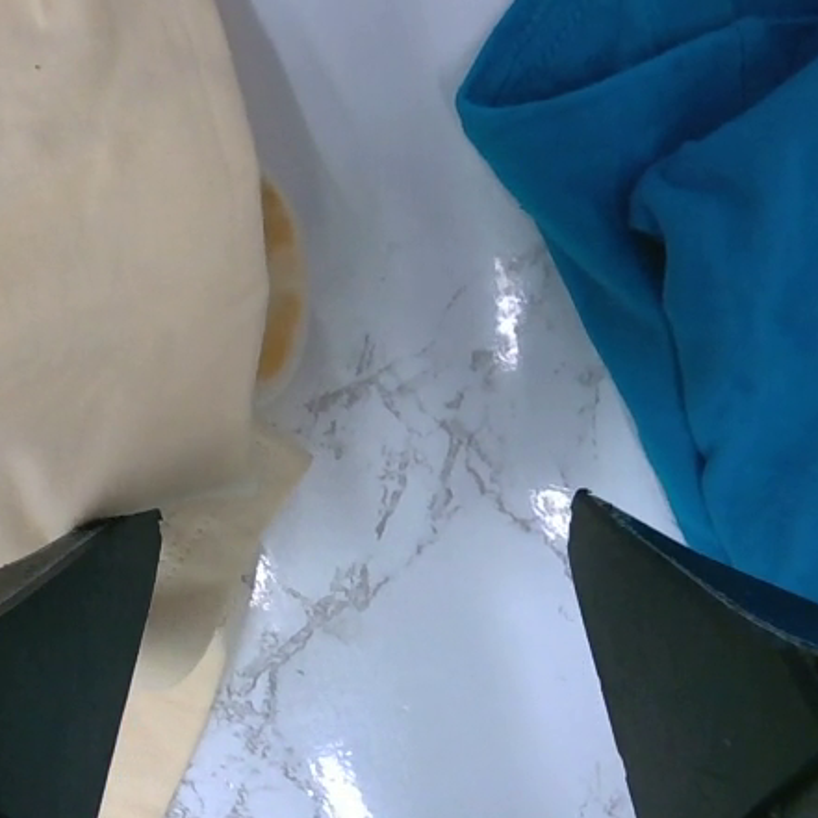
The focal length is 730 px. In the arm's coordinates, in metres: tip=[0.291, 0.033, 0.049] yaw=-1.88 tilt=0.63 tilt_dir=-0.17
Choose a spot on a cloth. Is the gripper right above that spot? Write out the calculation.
Cloth: at (731, 143)
Spot straight below the gripper: (378, 457)
Offset right in the image ≈ 0.068 m
Offset up in the image ≈ 0.071 m
Image right, in the arm's axes = (cos(yaw), sin(yaw)) = (cos(-1.88), sin(-1.88)) = (-0.304, -0.953)
Image up, in the arm's axes = (-sin(yaw), cos(yaw)) = (0.953, -0.304)
Move = offset right × image right + offset up × image up = 0.068 × (-0.304, -0.953) + 0.071 × (0.953, -0.304) = (0.047, -0.086) m
Target = tip + move = (0.291, 0.033) + (0.047, -0.086) = (0.338, -0.053) m
Length of the move = √(0.047² + (-0.086)²) = 0.098 m
Lined up (within 0.02 m)? 0.098 ≥ 0.02, so no
